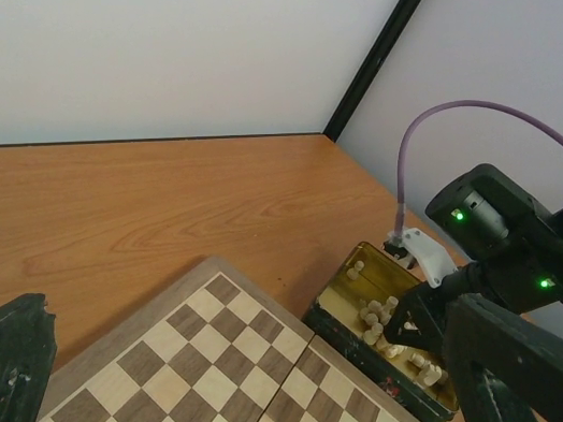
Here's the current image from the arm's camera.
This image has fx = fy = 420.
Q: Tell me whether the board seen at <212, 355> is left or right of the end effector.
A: I'm going with left.
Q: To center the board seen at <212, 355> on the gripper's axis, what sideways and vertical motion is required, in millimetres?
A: Shift 32 millimetres to the left and 241 millimetres down.
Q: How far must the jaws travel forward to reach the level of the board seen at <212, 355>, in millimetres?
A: Still 202 millimetres.
